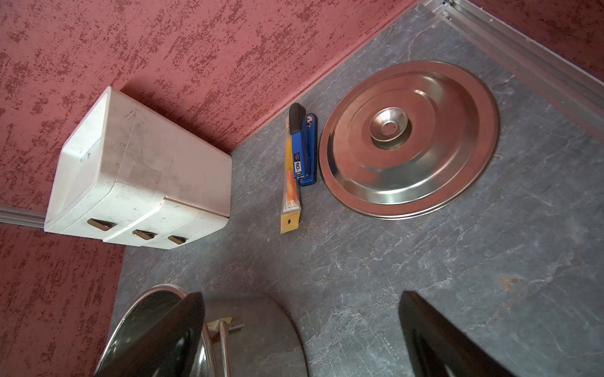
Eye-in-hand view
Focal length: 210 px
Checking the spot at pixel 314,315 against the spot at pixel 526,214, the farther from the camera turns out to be the spot at pixel 314,315.
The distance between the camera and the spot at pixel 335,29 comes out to 44.8 cm.
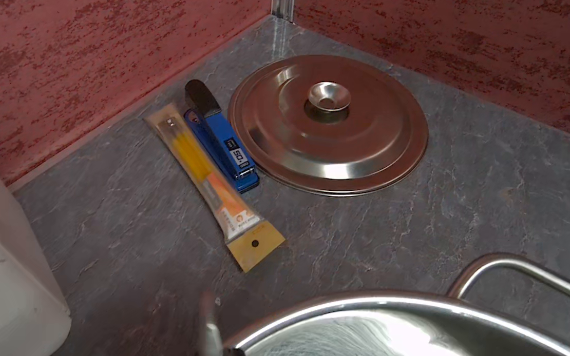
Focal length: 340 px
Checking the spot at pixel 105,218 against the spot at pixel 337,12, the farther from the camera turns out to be the spot at pixel 337,12.
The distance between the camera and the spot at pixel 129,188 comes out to 39.6 cm.
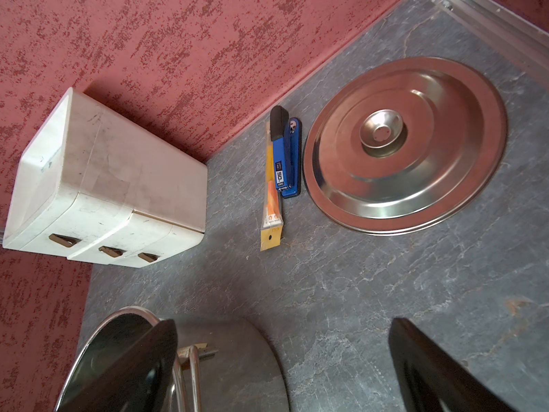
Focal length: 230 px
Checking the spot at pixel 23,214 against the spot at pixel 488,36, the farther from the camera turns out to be the spot at pixel 23,214.
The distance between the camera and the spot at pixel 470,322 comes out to 22.8 cm.
